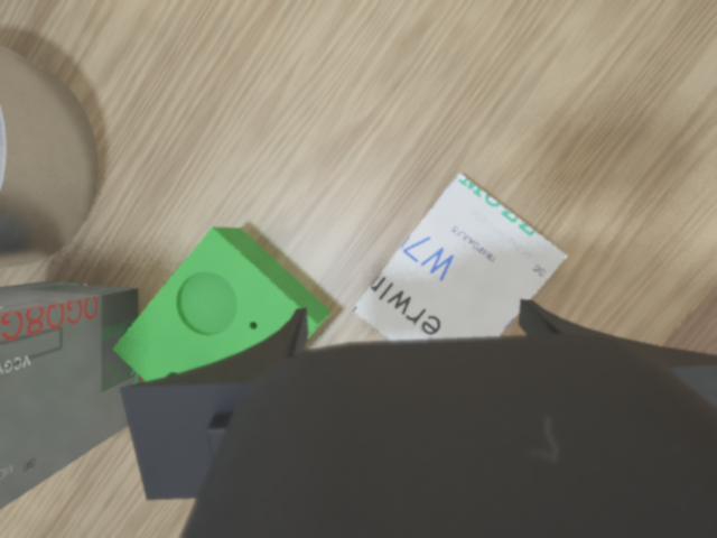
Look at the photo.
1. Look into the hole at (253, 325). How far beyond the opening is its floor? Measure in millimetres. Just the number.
8
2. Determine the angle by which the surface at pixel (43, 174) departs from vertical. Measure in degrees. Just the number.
2
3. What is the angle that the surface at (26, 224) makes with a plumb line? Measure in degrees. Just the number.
2
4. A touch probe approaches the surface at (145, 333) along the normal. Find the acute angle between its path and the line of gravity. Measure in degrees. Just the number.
0
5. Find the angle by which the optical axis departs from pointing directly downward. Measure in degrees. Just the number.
9
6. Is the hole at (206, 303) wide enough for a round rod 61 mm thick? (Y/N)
N
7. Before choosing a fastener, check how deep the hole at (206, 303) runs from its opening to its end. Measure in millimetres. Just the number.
4
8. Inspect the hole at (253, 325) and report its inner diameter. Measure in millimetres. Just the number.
4
